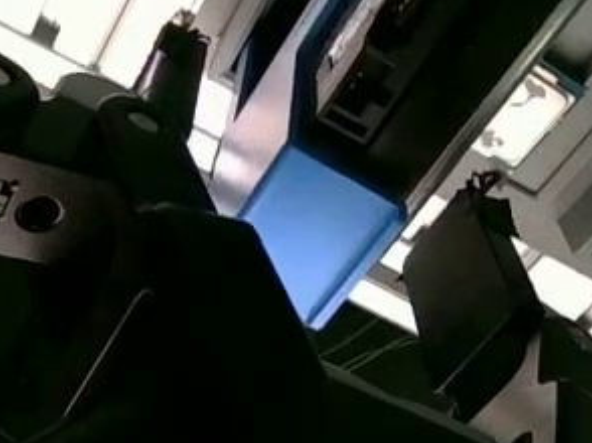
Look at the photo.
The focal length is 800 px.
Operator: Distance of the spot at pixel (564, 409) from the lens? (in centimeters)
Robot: 9.7cm
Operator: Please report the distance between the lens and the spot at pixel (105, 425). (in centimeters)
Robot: 7.2cm
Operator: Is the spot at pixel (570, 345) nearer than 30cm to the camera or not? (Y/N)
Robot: Y
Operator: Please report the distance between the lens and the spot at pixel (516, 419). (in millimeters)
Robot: 105mm
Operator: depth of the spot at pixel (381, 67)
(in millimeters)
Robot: 112mm
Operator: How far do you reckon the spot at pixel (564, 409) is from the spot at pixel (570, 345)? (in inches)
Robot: 1.1in
